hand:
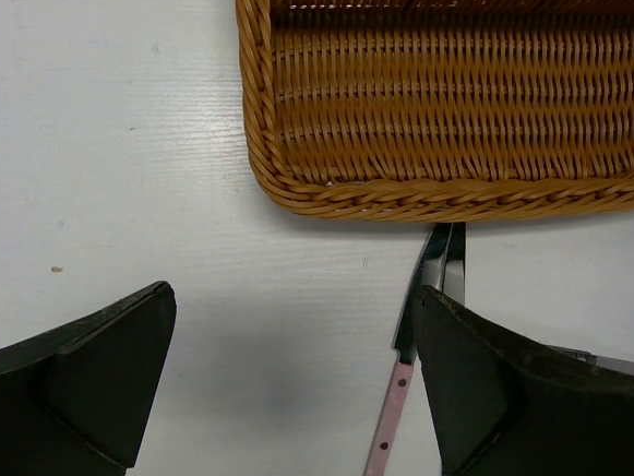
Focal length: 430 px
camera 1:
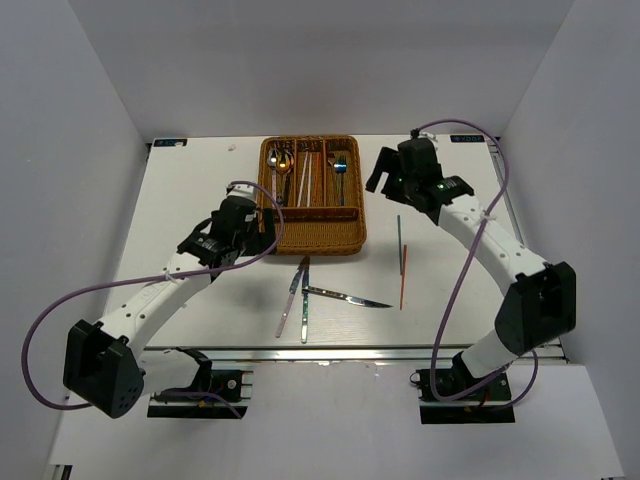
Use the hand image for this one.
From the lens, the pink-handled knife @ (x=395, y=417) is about 29.4 centimeters away.
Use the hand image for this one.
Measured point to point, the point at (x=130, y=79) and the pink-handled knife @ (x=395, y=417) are 28.3 centimeters apart.
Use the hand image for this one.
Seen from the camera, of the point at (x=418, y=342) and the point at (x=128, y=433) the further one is the point at (x=418, y=342).
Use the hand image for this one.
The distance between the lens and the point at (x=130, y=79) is 26.5 centimeters.
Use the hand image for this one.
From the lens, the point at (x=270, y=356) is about 28.6 centimeters away.
